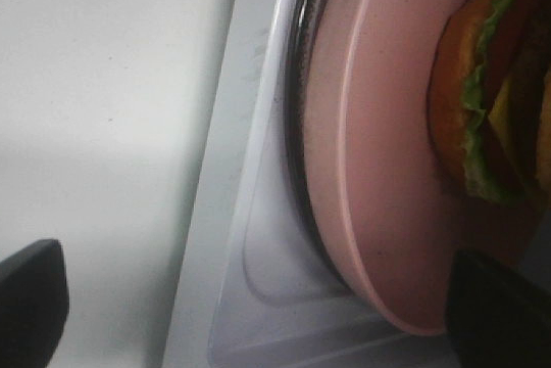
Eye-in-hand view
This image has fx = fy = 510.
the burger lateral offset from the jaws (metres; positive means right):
+0.113
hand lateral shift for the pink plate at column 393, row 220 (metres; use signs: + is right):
+0.070
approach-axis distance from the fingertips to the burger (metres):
0.123
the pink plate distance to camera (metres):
0.267
